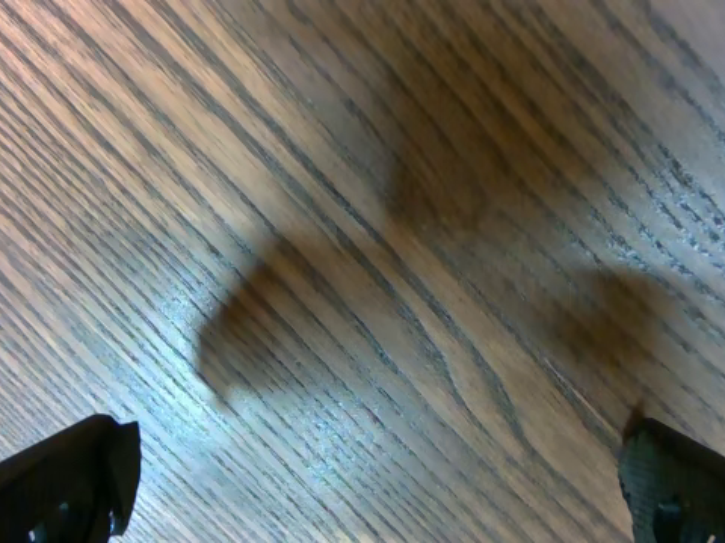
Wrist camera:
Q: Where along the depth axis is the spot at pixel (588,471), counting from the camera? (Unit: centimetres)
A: 10.0 cm
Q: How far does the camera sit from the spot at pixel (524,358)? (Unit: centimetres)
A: 9.5 cm
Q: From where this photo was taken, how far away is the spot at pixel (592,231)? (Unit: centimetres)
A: 8.6 cm
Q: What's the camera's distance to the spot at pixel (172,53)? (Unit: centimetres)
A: 9.0 cm
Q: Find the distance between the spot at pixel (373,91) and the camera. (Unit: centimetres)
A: 8.6 cm
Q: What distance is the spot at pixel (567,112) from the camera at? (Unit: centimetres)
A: 8.1 cm
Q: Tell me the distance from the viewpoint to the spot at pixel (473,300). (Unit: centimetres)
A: 9.4 cm
